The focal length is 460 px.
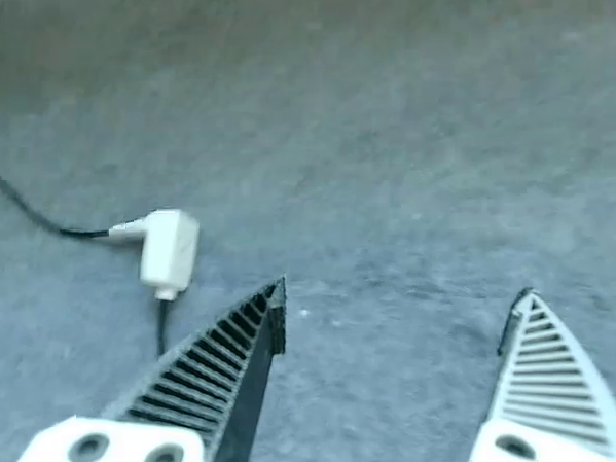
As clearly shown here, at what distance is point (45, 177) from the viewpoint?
36.6 cm

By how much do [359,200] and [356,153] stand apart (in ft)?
0.12

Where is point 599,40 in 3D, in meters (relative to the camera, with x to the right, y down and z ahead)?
(0.202, -0.132, 0.322)

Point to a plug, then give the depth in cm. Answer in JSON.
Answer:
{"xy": [170, 248], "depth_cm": 29.1}

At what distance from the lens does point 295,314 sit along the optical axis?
28.7cm

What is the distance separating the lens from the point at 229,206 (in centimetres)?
32.5

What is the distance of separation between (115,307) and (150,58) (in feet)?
0.71

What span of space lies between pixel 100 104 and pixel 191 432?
1.196ft

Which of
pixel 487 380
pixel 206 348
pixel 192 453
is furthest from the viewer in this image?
pixel 487 380

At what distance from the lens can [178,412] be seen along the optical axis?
0.287 feet

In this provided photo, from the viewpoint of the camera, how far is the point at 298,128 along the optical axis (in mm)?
339

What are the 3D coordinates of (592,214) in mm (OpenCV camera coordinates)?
(169, -10, 277)

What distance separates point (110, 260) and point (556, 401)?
11.94 inches

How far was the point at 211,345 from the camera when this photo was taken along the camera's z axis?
0.341 ft

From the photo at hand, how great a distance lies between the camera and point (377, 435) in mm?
253

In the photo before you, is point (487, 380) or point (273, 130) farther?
point (273, 130)

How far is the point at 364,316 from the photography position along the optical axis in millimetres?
278

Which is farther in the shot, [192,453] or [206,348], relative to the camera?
[206,348]
